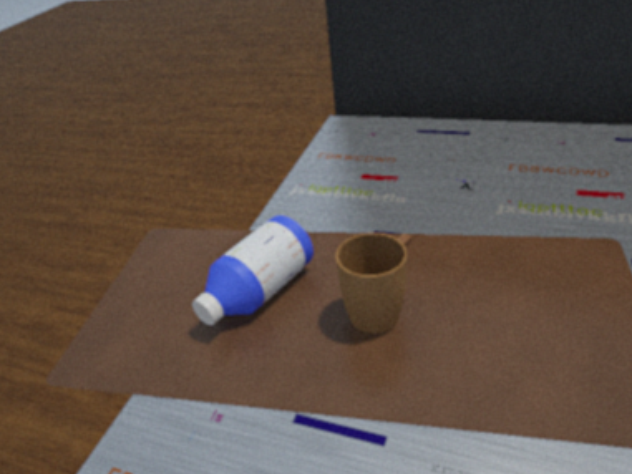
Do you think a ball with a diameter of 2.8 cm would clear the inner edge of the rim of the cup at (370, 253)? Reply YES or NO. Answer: YES
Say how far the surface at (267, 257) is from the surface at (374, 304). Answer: around 12.2 cm
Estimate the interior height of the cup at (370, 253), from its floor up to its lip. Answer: around 7.2 cm
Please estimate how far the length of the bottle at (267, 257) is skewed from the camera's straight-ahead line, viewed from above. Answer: around 42 degrees
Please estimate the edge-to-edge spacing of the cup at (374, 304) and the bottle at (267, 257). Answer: around 6.2 cm
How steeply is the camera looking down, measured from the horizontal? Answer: around 36 degrees
